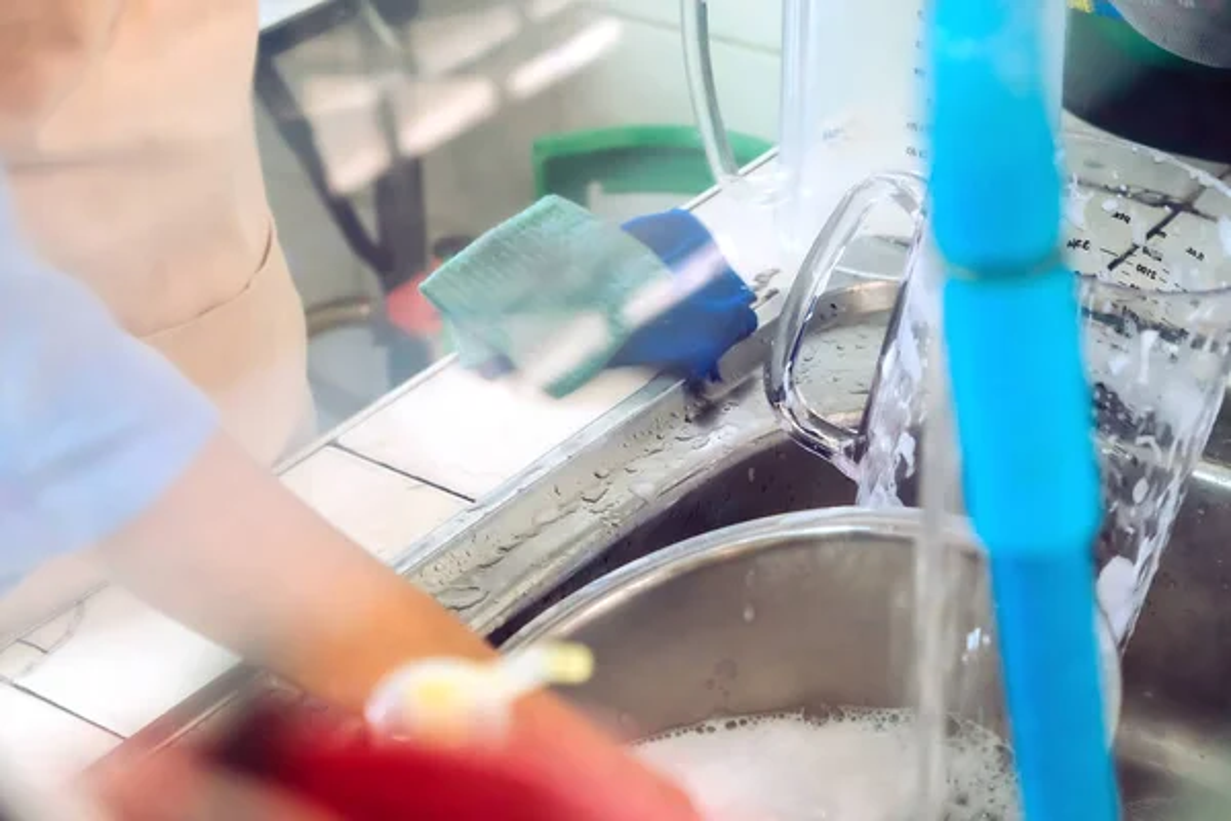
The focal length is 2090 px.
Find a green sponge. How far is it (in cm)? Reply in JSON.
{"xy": [548, 294], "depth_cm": 106.3}
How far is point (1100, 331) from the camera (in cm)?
88.1
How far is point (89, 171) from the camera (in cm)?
104.9
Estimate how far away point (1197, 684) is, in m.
0.98
